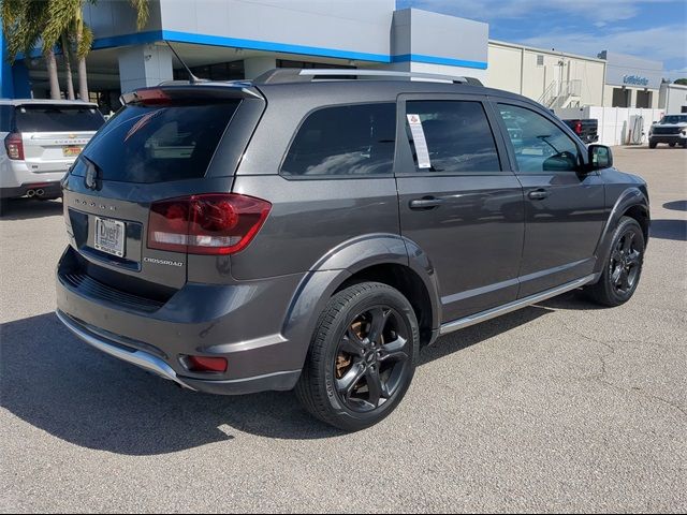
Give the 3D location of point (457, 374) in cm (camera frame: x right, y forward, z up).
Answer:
(75, 413, -77)

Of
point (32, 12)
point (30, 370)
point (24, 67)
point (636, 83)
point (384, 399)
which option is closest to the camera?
point (384, 399)

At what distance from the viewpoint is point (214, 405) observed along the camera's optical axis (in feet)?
12.3

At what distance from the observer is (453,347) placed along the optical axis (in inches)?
183

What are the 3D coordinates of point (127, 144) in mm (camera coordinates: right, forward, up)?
(-1194, 3486, 625)

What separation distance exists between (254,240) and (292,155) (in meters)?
0.52

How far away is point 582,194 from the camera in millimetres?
4844

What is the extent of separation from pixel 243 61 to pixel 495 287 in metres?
23.7

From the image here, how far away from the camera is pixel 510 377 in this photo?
4.10 m

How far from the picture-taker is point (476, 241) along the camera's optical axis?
13.0ft

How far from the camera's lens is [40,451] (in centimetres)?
322

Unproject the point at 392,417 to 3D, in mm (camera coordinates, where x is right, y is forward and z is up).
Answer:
(277, 3578, -909)

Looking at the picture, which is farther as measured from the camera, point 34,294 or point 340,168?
point 34,294

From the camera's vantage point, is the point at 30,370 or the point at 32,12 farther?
the point at 32,12

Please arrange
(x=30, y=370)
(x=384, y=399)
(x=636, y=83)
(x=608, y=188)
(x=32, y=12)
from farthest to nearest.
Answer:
(x=636, y=83), (x=32, y=12), (x=608, y=188), (x=30, y=370), (x=384, y=399)

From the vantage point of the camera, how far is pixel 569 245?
15.7 feet

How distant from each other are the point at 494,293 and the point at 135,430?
7.74ft

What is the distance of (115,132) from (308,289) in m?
1.57

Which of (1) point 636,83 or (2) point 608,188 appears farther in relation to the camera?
(1) point 636,83

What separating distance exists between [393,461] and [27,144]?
8797 mm

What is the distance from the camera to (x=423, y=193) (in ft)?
11.9

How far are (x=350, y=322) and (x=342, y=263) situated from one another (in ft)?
1.04

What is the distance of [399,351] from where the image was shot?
11.7 feet
